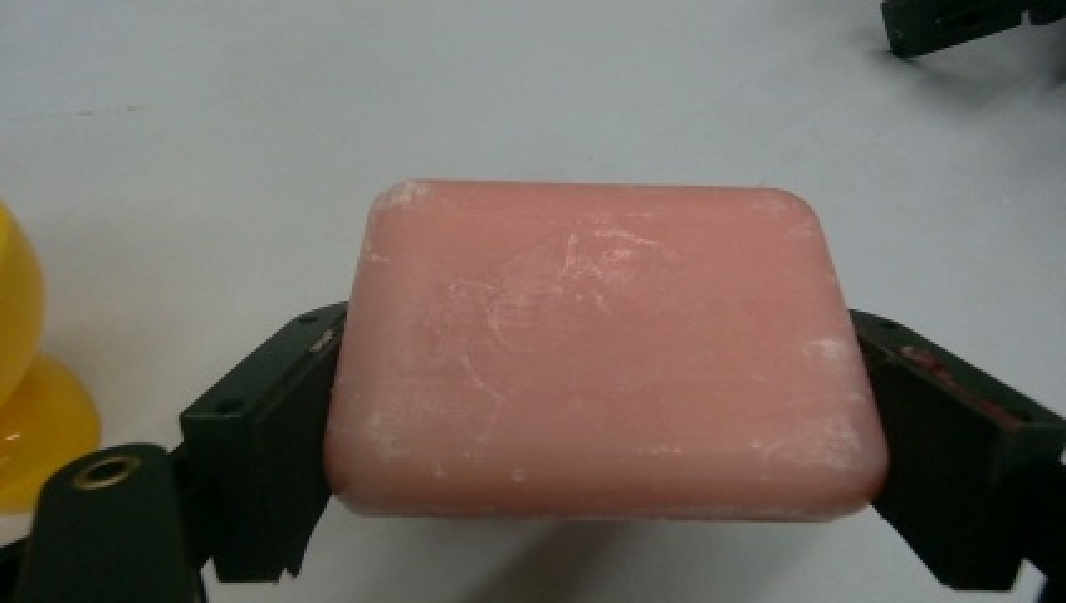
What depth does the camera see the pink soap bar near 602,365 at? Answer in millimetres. Maybe 74 mm.
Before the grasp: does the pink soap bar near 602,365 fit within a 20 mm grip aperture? no
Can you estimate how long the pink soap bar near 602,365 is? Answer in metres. I'd guess 0.073 m.
